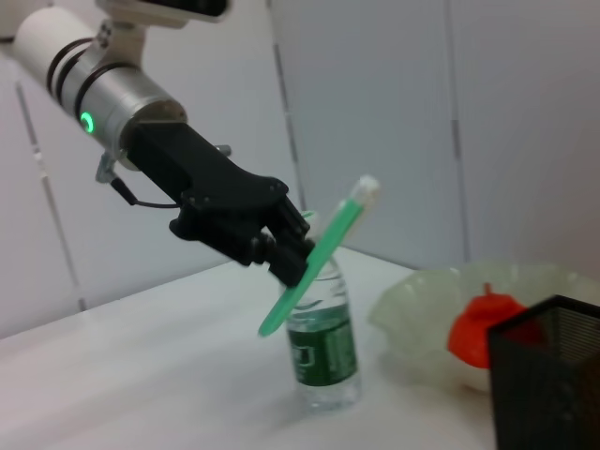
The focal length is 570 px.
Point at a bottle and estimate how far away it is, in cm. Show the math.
Position in the image: (320, 323)
Edges: (289, 340), (352, 331)
Span in the image = sqrt((352 - 289)**2 + (340 - 331)**2) = 64 px
Real span ~ 5.7 cm
Depth = focal length * real span / span in the image = 570 * 5.7 / 64 = 50.8 cm
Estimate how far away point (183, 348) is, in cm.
70.6
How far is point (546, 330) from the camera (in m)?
0.413
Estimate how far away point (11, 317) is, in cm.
86.9
